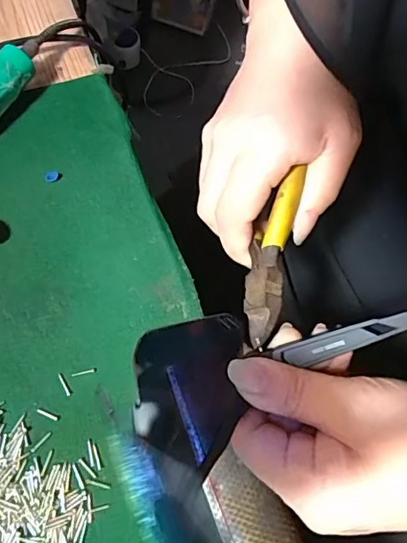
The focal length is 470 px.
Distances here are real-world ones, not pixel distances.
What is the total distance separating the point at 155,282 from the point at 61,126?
12.3 centimetres

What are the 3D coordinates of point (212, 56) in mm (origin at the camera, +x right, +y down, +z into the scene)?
(27, -633, 1335)

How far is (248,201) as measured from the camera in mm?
223

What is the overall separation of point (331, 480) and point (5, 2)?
36.3cm

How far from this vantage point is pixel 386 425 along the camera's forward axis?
0.186 m

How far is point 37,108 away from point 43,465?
0.214 meters

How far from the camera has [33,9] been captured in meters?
0.321

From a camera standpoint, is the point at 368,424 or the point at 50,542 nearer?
the point at 368,424

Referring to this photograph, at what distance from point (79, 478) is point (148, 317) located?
0.086m

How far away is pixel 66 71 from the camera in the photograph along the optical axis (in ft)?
1.012

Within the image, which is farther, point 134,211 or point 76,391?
point 134,211

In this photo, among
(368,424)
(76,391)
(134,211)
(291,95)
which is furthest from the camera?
(134,211)

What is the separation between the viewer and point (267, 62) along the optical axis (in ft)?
0.739

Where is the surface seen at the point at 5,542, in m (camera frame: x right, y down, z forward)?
(-0.091, 0.123, 0.216)

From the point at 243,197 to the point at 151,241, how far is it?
0.248ft

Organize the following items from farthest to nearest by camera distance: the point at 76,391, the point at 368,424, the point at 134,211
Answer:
the point at 134,211 → the point at 76,391 → the point at 368,424

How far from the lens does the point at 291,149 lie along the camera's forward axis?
0.217 m

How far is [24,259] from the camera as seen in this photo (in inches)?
10.26

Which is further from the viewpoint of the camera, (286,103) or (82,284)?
(82,284)

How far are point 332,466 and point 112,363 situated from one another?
0.116m

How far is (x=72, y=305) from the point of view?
0.258m

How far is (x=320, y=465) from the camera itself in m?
0.191

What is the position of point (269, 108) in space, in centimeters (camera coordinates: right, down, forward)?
(3.0, -7.6, 21.6)
